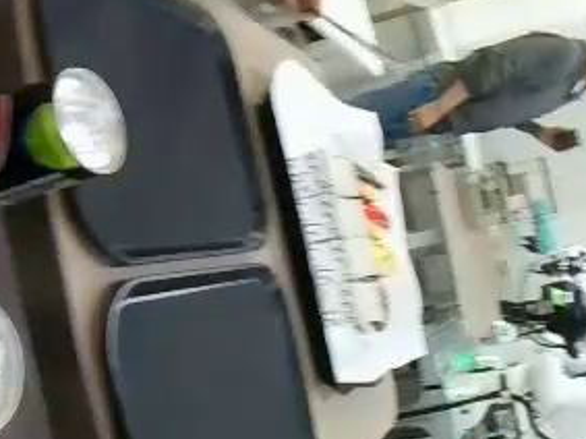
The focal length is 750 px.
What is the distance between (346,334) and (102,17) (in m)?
0.495

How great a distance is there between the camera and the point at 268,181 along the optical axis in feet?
2.795

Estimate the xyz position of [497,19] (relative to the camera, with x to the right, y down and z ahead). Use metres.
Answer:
(1.206, -1.209, 4.264)

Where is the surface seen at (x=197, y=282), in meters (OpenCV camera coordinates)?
(-0.082, 0.054, 0.645)

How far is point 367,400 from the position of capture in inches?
40.22

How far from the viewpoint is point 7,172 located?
335mm

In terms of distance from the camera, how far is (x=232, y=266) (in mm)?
718

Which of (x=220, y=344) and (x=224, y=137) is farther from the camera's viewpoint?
(x=224, y=137)

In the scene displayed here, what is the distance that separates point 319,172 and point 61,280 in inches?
21.68

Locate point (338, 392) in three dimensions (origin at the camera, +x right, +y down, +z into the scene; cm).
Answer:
(5.7, 21.2, 90.8)

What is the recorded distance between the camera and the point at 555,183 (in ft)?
13.625

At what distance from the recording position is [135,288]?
21.67 inches

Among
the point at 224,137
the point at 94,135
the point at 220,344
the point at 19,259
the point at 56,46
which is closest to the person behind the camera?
the point at 94,135

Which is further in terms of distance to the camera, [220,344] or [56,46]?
[220,344]

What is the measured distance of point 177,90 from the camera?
0.689m

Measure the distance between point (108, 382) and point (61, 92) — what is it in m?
0.238

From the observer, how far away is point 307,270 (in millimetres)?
888

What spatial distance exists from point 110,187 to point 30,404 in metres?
0.194

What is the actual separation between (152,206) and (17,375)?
1.173 ft

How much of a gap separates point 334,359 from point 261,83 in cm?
34.5

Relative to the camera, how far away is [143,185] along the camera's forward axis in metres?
0.597

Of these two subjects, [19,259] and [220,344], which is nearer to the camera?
[19,259]

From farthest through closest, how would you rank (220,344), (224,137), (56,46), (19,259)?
(224,137)
(220,344)
(56,46)
(19,259)
